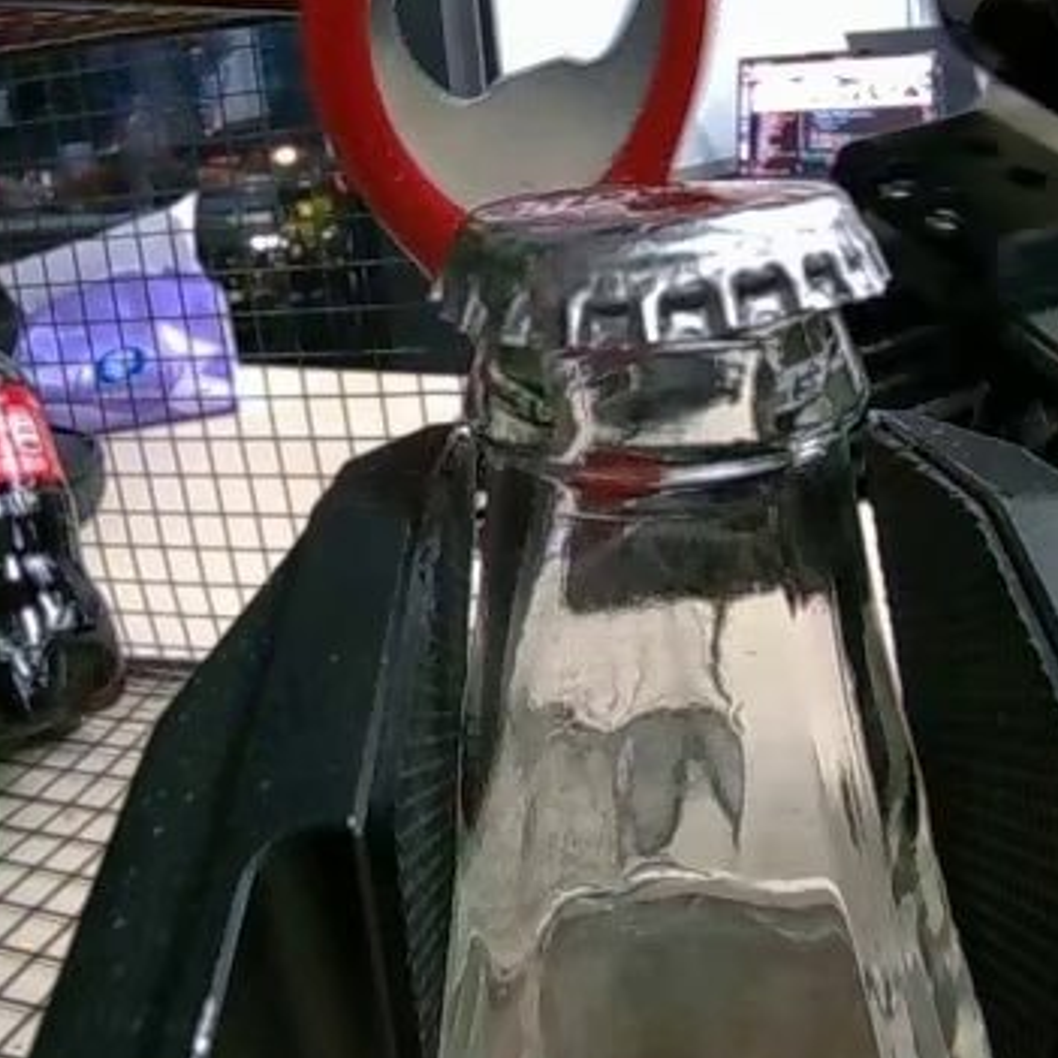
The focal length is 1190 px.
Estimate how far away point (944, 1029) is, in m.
0.083
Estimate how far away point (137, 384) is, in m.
0.668
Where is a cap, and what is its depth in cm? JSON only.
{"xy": [688, 260], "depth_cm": 7.9}
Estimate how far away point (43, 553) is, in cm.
34.9
